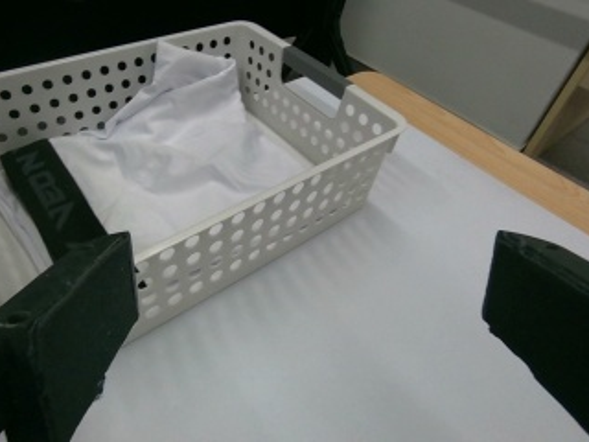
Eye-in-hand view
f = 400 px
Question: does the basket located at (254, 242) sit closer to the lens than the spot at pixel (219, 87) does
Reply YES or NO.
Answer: YES.

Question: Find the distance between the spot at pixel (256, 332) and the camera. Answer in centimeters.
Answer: 25.5 cm.

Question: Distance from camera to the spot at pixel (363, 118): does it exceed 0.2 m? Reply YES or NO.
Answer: YES.

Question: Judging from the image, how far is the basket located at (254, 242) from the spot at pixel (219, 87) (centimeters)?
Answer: 18.7 cm.

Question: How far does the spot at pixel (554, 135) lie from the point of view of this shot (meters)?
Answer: 1.453 m.

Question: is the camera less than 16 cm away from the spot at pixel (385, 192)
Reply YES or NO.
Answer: NO.

